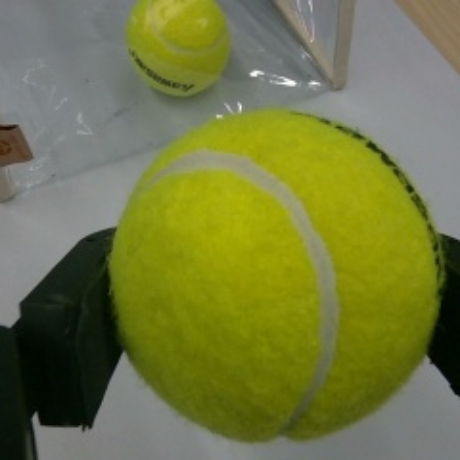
Tell me if the tennis ball at (275, 263) would slide into a 0.09 m opening without touching the sides.
Yes.
What's the depth of the tennis ball at (275, 263) in this frame? (Unit: m) Digits only.
0.062
